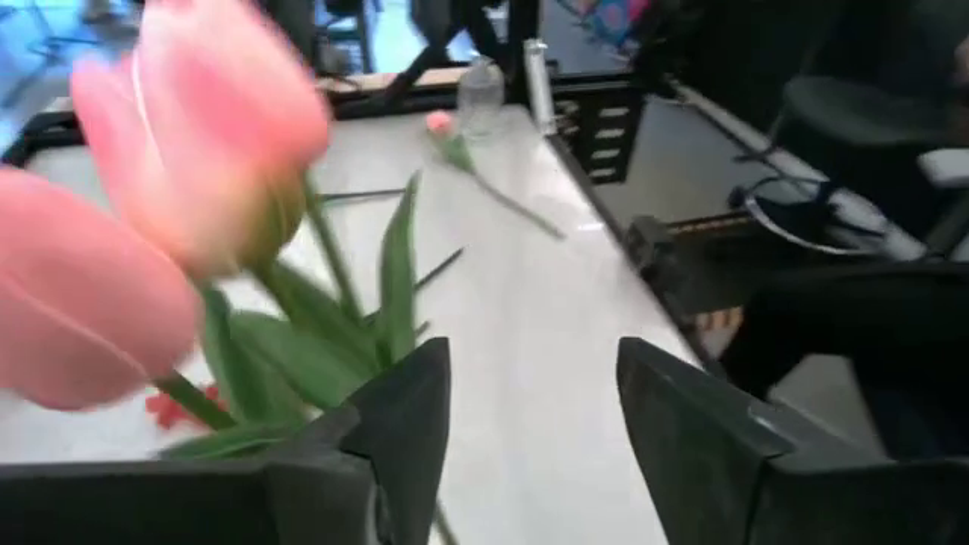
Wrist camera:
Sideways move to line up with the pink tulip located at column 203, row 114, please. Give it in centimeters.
Should be 6.6 centimeters left.

